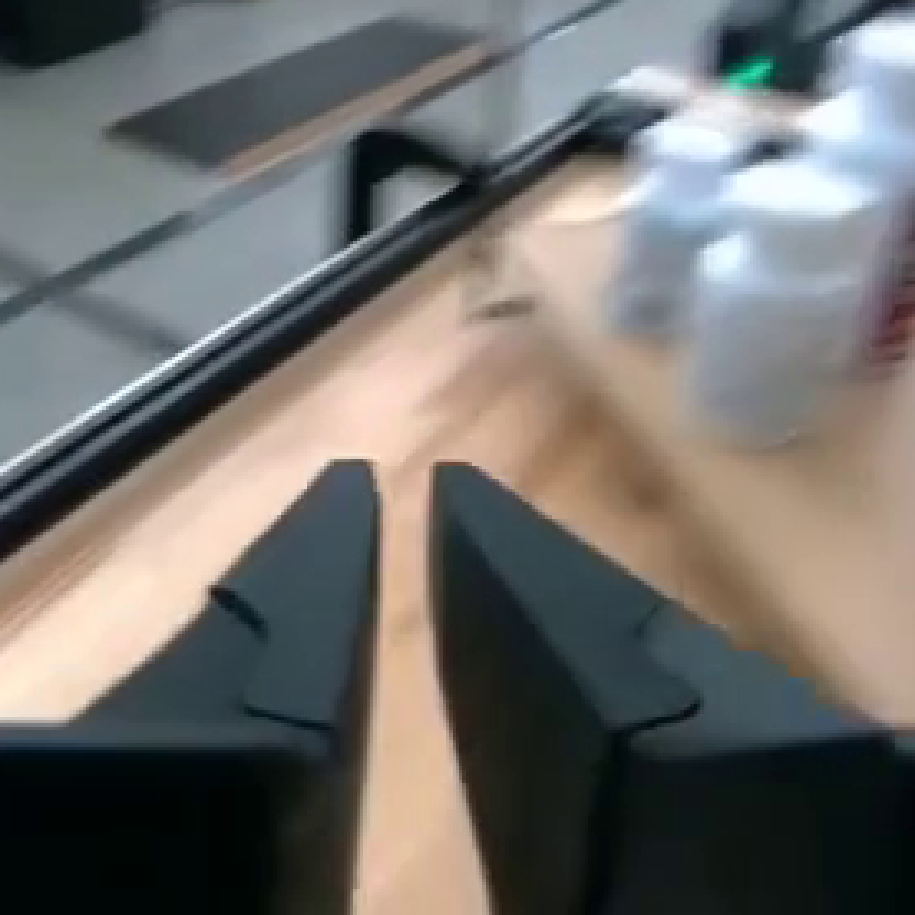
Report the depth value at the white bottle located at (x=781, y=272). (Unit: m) approximately 0.401 m
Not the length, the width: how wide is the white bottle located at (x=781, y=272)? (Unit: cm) approximately 5.8 cm
